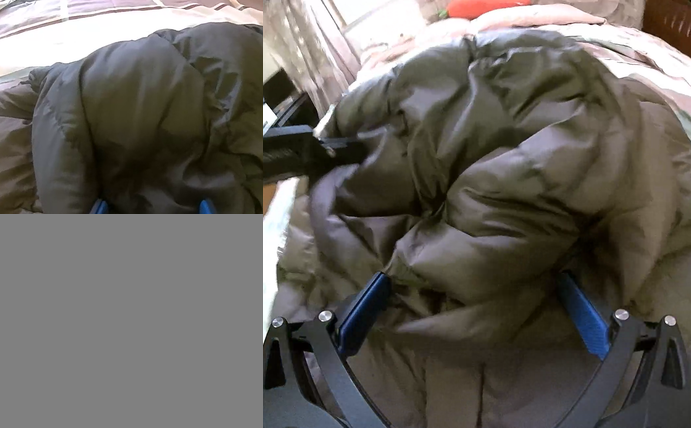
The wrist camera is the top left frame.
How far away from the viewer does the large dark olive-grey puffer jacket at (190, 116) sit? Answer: 12 cm.
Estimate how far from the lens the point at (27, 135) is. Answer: 18 cm.
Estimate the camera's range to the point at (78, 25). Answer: 41 cm.
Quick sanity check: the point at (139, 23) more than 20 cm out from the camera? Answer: Yes.
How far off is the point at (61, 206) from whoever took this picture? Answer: 11 cm.
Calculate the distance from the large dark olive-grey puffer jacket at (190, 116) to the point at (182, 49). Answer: 5 cm.
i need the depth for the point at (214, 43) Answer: 14 cm.
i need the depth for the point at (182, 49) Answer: 14 cm.
